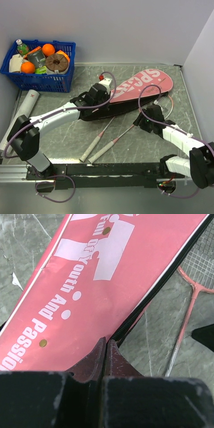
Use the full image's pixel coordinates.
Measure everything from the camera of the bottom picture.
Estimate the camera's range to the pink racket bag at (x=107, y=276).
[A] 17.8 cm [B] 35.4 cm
A
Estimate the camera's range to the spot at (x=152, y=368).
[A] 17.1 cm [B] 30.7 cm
B
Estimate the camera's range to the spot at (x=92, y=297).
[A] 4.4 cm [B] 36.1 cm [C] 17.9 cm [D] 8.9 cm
C
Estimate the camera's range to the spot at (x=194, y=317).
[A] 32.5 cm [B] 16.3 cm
A
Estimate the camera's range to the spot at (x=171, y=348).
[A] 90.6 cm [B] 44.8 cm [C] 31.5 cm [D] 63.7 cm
C
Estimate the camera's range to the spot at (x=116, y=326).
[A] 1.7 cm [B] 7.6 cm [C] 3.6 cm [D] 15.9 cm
D
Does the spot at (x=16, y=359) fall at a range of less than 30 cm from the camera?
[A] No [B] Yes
B
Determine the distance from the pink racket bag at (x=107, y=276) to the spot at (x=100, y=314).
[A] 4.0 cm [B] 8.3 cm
A
